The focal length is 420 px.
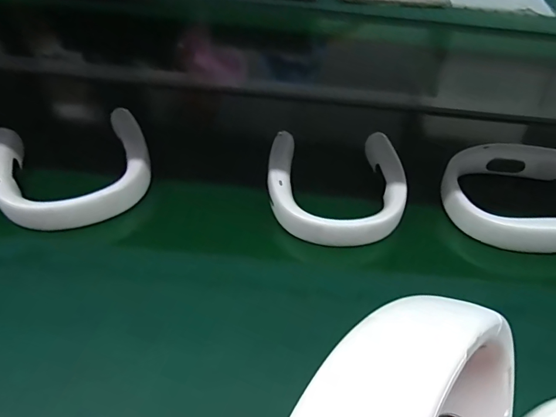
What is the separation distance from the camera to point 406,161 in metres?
1.758

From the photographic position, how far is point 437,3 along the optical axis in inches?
47.67

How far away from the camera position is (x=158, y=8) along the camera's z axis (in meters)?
1.387

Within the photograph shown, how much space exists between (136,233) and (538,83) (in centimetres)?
176.0

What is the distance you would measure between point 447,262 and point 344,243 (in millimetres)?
134

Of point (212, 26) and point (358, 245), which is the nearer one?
point (358, 245)

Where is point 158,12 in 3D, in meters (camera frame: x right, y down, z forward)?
(-0.374, -0.618, 1.398)

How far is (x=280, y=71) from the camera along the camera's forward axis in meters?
1.708

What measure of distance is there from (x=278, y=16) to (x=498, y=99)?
1.114 metres

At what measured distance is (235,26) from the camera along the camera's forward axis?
4.239 feet

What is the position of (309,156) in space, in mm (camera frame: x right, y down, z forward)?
(146, -232, 1896)

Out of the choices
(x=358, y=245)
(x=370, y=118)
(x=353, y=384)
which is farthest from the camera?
(x=370, y=118)

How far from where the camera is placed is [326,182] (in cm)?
191.6

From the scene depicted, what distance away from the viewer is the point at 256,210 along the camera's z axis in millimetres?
610

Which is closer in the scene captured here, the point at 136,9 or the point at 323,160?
the point at 136,9

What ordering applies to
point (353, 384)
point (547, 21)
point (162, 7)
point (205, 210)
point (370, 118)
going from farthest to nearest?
point (370, 118), point (162, 7), point (547, 21), point (205, 210), point (353, 384)

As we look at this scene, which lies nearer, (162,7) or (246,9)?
(246,9)

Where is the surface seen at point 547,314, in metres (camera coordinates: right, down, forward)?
(0.318, 0.126, 0.462)

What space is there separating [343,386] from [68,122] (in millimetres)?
1239

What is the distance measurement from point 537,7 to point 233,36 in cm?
95.0

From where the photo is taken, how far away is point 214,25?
1.296 meters

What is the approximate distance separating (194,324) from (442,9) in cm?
116.9

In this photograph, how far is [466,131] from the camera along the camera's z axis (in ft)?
5.404
